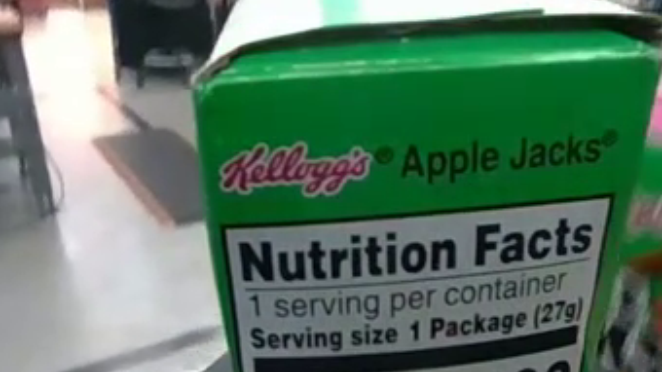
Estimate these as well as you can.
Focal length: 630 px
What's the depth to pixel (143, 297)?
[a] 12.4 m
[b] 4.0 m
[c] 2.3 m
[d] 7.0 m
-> c
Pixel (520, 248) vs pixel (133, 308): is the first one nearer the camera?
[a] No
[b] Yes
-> b
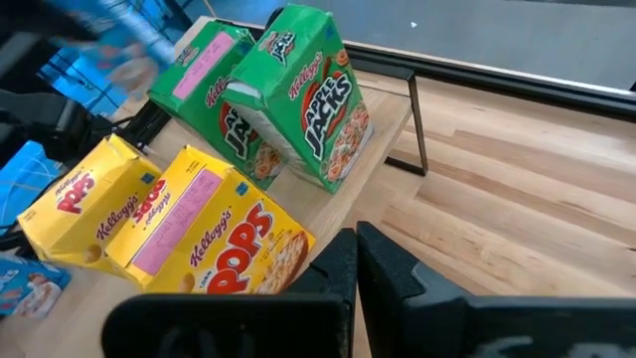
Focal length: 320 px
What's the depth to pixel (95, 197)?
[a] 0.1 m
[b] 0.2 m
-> b
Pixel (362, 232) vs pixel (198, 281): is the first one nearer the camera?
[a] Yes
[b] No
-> a
